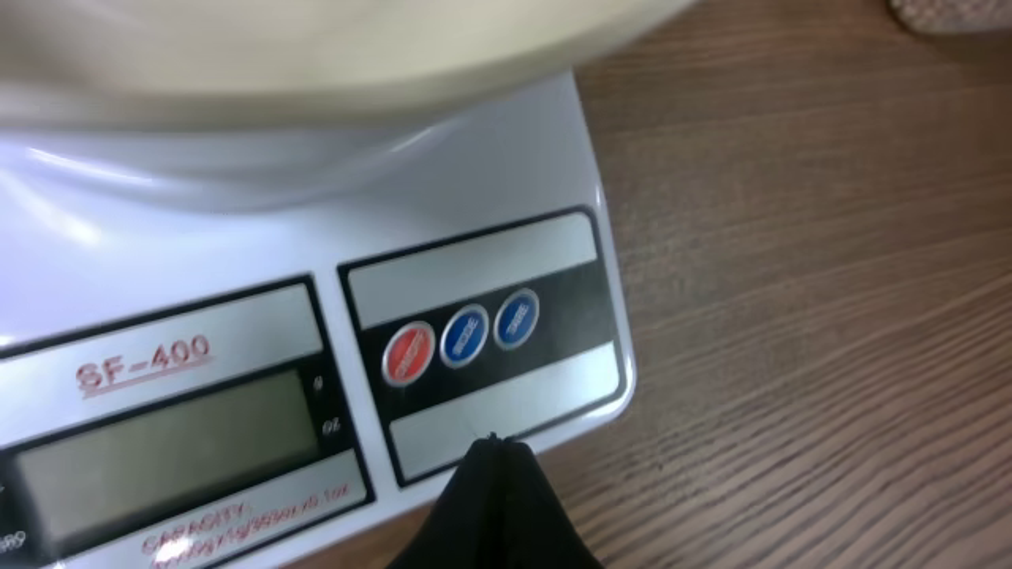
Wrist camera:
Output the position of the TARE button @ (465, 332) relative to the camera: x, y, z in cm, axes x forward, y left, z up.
(12.5, 1.0, -1.1)
